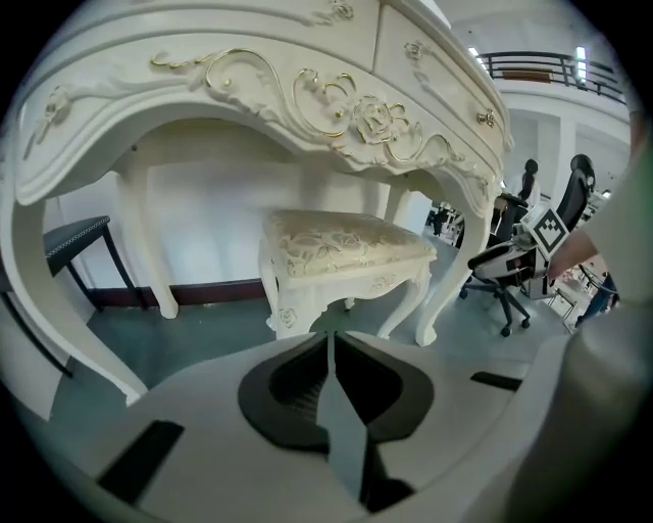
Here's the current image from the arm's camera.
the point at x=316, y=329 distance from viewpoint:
56.1 centimeters
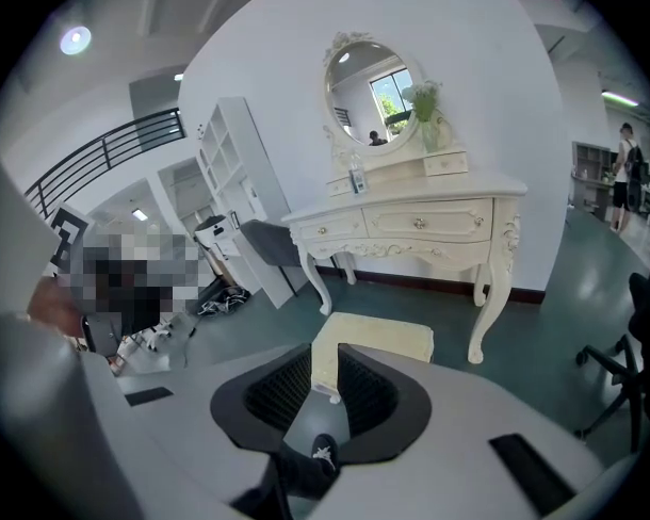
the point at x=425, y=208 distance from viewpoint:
40.0 centimeters
